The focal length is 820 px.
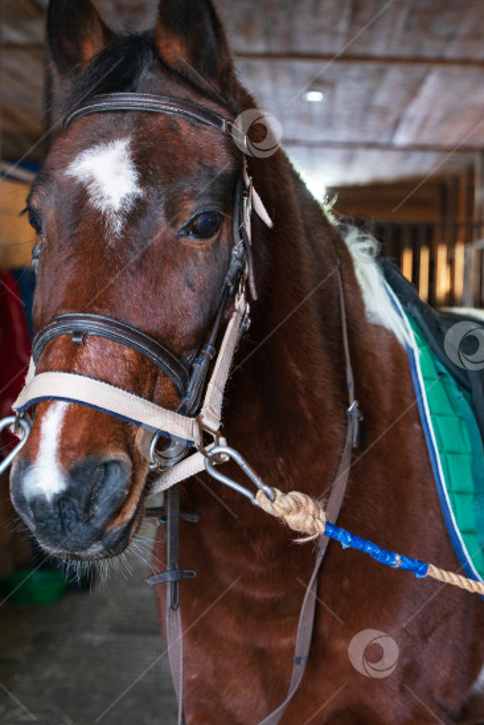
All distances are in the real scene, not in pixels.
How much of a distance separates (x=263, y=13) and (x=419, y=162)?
5614 millimetres

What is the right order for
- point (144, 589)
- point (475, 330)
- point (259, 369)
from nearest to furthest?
point (259, 369)
point (475, 330)
point (144, 589)

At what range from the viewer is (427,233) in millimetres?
14762

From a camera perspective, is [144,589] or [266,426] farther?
[144,589]

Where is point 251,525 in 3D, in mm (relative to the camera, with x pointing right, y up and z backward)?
(20, -323, -1613)

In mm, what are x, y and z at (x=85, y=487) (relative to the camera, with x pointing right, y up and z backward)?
(-212, -169, -1104)

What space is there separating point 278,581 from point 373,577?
20 cm

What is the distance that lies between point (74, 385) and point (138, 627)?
4.03 m

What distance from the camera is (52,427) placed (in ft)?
3.68

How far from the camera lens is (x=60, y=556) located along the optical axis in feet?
3.86

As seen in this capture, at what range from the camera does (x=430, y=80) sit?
7.20m

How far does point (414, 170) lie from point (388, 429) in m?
10.3

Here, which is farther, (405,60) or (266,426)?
(405,60)

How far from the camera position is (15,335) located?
4.77 meters

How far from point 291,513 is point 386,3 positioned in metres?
4.93

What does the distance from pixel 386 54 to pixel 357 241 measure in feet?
16.6

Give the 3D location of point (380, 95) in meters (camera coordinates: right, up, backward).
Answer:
(1.31, 2.53, -7.75)

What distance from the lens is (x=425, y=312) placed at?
80.8 inches

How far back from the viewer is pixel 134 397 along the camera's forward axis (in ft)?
3.87

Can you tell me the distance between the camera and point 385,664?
1.65 meters

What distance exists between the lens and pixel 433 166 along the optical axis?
11217mm

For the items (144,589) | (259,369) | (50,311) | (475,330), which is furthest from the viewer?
(144,589)

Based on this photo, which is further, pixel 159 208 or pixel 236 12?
pixel 236 12
